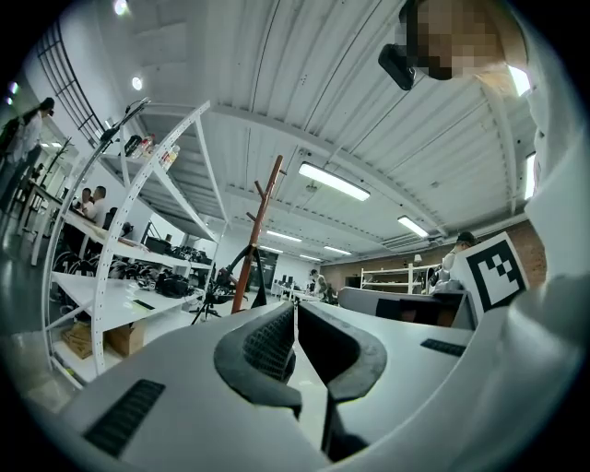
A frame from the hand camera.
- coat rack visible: Yep.
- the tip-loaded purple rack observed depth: Not in frame.
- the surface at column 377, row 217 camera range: 10.1 feet.
